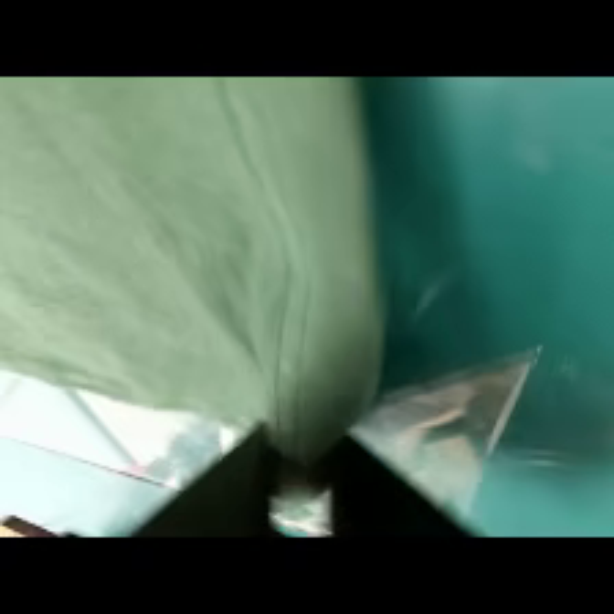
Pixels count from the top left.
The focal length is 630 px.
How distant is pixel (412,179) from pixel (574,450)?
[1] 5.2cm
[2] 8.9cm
[2] 8.9cm
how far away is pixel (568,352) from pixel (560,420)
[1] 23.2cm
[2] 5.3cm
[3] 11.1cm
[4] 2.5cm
[4] 2.5cm
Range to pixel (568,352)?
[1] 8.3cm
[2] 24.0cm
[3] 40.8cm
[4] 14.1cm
[4] 14.1cm
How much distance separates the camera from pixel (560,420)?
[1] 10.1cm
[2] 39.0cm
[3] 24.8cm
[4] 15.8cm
[4] 15.8cm
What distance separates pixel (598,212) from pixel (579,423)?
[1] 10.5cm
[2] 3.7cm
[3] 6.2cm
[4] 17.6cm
[3] 6.2cm
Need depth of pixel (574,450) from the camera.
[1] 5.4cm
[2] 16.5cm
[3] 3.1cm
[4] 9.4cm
[2] 16.5cm
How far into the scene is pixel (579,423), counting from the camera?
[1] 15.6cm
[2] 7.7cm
[1] 15.6cm
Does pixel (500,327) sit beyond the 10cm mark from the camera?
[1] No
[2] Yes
[2] Yes
